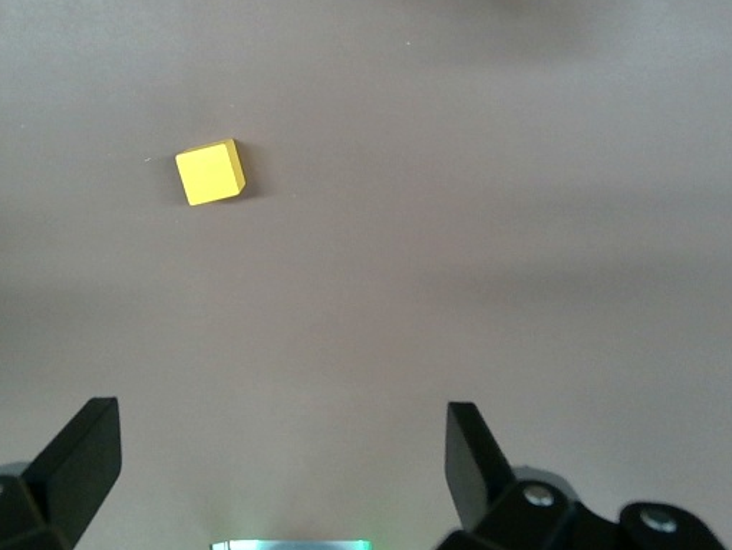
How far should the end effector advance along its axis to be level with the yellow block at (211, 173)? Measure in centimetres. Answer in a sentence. To be level with the yellow block at (211, 173), the gripper must still advance 36.0 cm.
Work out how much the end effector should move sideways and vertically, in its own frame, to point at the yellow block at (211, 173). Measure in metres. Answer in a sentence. In the gripper frame, pointing the fingers straight at the yellow block at (211, 173) calls for a shift of 0.091 m left and 0.056 m up.
